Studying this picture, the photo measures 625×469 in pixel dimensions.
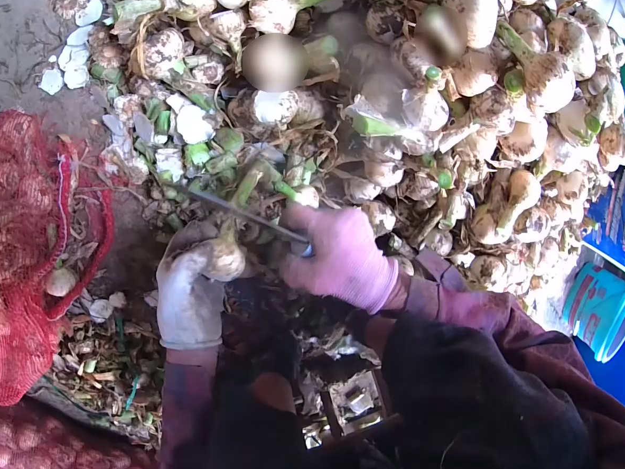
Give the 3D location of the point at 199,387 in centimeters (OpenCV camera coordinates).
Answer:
(-9.8, 14.5, 26.6)

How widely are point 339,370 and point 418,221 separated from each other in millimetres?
305

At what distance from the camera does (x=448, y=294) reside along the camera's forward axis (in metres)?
0.290

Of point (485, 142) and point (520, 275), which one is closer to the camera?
point (485, 142)

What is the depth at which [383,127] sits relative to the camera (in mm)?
262

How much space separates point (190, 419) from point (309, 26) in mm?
422

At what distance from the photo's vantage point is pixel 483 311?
0.924 ft

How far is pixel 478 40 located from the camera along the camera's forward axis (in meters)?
0.187

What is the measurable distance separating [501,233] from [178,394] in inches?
15.68

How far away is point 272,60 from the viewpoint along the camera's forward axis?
0.960ft

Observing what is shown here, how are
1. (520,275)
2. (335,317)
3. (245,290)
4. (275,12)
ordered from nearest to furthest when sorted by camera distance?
(275,12) → (245,290) → (335,317) → (520,275)

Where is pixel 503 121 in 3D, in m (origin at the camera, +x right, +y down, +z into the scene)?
(0.176, -0.094, 0.238)

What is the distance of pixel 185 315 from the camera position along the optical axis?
26.4 cm

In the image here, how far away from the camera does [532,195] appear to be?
1.063ft

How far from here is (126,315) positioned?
41.0 cm

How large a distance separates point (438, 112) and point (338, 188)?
0.689 ft

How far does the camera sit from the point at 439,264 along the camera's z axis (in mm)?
344

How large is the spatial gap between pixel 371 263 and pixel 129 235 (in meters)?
0.320

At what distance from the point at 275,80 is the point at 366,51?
0.321ft

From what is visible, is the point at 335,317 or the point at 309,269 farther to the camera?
the point at 335,317

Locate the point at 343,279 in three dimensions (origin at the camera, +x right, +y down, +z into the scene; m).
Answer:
(0.027, 0.037, 0.273)

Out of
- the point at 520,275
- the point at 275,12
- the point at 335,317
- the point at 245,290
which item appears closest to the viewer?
the point at 275,12

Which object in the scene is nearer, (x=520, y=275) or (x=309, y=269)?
(x=309, y=269)
